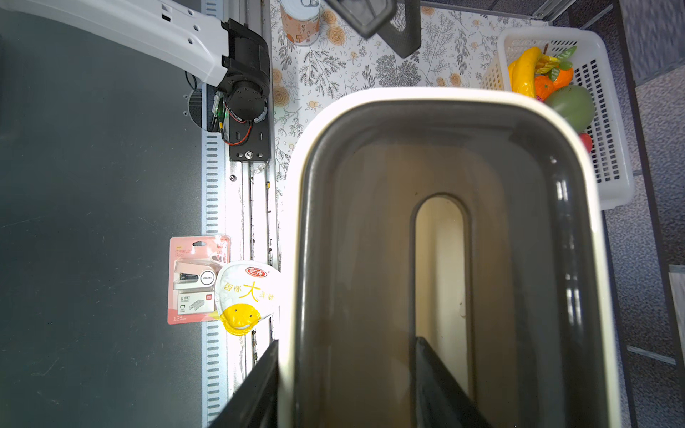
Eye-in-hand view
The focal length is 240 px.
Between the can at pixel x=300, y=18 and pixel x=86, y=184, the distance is eighteen inches.
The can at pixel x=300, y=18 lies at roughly seventeen inches from the camera.
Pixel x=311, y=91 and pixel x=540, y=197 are nineteen inches apart.
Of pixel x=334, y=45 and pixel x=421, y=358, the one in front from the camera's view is pixel x=421, y=358.
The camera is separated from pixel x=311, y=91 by nineteen inches.
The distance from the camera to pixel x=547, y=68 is twenty-one inches.
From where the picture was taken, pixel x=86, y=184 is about sixteen inches away.
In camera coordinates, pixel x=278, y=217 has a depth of eighteen inches.
